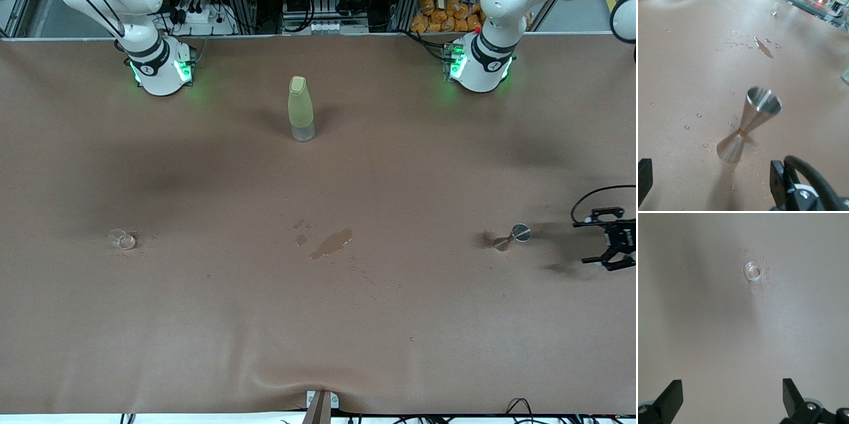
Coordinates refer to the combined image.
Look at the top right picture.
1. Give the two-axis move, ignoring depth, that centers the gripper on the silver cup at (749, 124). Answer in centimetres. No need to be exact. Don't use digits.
four centimetres to the right, then two centimetres up
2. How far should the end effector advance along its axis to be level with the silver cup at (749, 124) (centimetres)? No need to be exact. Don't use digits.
nine centimetres
